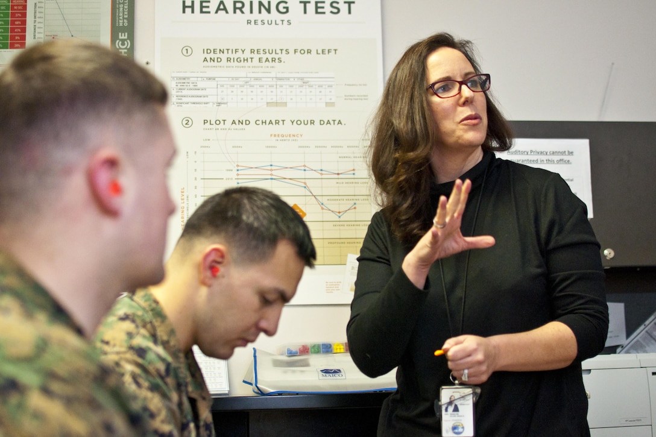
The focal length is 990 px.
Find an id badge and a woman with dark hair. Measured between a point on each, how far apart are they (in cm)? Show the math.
Id badge: pixel (457, 410), depth: about 174.8 cm
Woman with dark hair: pixel (459, 286), depth: about 182.7 cm
Difference across the image: about 21.5 cm
Depth difference = 182.7 - 174.8 = 7.9 cm
Distance = sqrt(difference across the image^2 + depth difference^2) = sqrt(21.5^2 + 7.9^2) = 22.9 cm
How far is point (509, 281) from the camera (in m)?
1.790
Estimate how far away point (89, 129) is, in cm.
110.3
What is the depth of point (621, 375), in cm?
241.9
